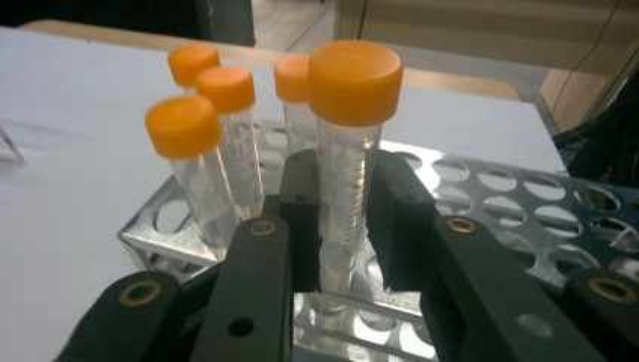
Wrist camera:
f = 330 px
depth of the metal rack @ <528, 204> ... 15 cm
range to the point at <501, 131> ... 33 cm
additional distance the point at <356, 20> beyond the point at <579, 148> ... 23 cm
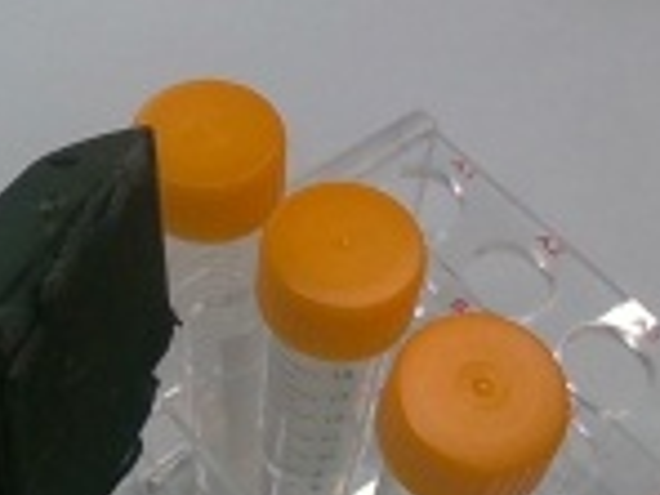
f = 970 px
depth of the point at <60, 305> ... 7 cm
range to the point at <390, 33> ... 32 cm
